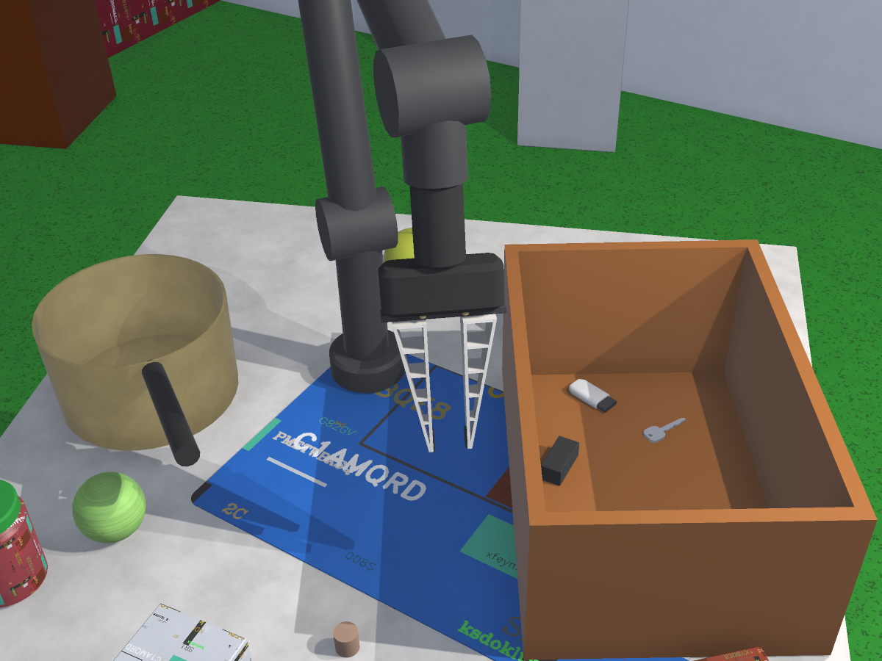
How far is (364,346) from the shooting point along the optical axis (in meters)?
1.153

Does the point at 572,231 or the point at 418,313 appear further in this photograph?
the point at 572,231

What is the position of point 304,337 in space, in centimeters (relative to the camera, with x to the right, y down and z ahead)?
(-16.1, 0.8, 125.9)

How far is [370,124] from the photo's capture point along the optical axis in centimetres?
338.1

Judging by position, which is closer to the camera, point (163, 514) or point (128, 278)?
point (163, 514)

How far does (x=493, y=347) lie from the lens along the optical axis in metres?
1.238

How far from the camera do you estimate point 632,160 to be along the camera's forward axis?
3166 millimetres

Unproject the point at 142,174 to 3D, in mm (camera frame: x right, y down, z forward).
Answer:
(-886, -464, 3162)

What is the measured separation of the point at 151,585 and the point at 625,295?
0.554 meters

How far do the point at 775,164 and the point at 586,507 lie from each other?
235.0 cm

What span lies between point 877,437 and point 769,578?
153.7 centimetres

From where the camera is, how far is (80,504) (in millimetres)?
981

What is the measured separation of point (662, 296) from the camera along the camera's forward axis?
3.684 ft

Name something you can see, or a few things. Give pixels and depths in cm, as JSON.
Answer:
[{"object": "ball", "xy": [109, 507], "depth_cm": 97.7}, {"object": "block", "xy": [559, 460], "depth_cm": 105.7}]

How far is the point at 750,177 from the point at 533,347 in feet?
6.946

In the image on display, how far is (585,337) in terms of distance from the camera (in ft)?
3.796

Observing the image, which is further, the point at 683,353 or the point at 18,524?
the point at 683,353

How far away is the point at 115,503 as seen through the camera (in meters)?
0.979
